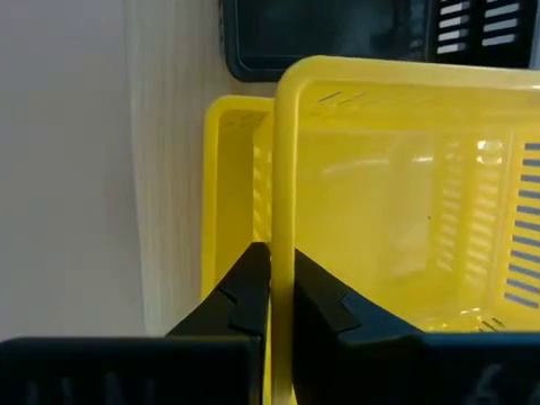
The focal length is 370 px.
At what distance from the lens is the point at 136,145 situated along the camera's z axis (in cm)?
17.2

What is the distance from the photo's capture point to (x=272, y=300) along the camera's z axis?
82 millimetres

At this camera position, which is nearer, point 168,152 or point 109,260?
point 168,152

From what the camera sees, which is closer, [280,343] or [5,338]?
[280,343]

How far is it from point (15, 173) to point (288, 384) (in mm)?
281

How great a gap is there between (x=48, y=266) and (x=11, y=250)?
3.0 centimetres

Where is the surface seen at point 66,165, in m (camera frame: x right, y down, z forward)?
(-0.164, -0.030, 0.282)

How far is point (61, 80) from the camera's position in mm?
271

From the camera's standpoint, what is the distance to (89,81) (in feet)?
0.917

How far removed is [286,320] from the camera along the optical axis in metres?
0.082

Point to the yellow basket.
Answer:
[414, 203]

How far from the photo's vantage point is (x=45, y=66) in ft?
0.870

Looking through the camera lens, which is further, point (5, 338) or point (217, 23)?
point (5, 338)

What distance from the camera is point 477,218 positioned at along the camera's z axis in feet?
0.657

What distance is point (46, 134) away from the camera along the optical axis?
273mm

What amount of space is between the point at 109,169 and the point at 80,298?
11.5 centimetres

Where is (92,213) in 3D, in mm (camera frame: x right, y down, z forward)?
(-149, 9, 296)
